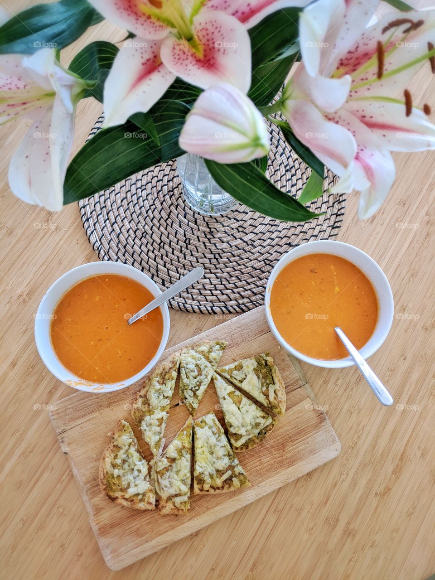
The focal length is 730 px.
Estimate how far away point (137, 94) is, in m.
0.560
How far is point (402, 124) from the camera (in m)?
0.598
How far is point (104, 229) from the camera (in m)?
0.925
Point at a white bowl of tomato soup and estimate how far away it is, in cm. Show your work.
Location: (101, 326)
Opposite edges: (49, 369), (153, 282)
Apparent size = √((153 - 49)² + (369 - 282)²) = 136 px
Actual size ≈ 16.0 cm
Distance = focal length × actual size / apparent size = 730 × 16.0 / 136 = 85.9 cm
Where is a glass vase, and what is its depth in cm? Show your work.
Location: (202, 187)
Opposite edges: (178, 157), (222, 213)
Apparent size = √((222 - 178)² + (213 - 157)²) = 71 px
Actual size ≈ 8.6 cm
Distance = focal length × actual size / apparent size = 730 × 8.6 / 71 = 88.4 cm
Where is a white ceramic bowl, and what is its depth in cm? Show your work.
Location: (52, 304)
Opposite edges: (58, 377), (125, 264)
Apparent size = √((125 - 58)² + (377 - 264)²) = 131 px
Actual size ≈ 15.3 cm
Distance = focal length × actual size / apparent size = 730 × 15.3 / 131 = 85.3 cm
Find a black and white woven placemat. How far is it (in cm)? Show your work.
Location: (199, 238)
Opposite edges: (86, 233), (336, 231)
Apparent size = √((336 - 86)² + (233 - 231)²) = 250 px
Actual size ≈ 31.8 cm
Distance = focal length × actual size / apparent size = 730 × 31.8 / 250 = 92.9 cm
